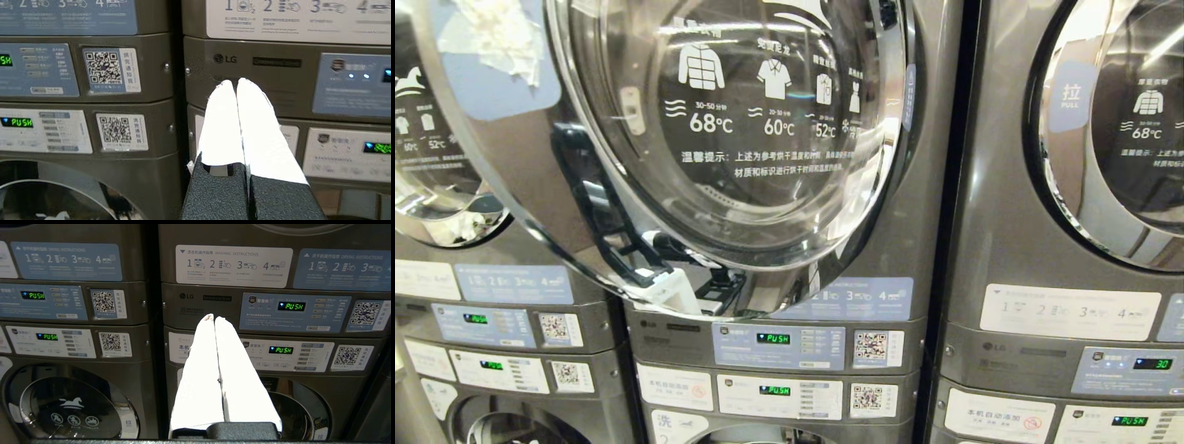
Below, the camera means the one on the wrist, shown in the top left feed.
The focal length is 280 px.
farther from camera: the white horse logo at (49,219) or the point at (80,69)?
Between the white horse logo at (49,219) and the point at (80,69), the one lying at greater depth is the white horse logo at (49,219).
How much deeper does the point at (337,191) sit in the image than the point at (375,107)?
The front-to-back separation from the point at (375,107) back to the point at (337,191) is 9.4 cm.
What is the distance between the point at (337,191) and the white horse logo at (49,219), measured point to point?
The vector from the point at (337,191) to the white horse logo at (49,219) has a length of 70.5 cm.
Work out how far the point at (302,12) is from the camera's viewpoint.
Looking through the camera, the point at (302,12) is about 39.4 cm away.
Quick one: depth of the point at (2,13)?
The point at (2,13) is at a depth of 49.4 cm.
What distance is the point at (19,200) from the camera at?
The point at (19,200) appears at a camera distance of 73.8 cm.
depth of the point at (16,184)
The depth of the point at (16,184) is 71.1 cm.
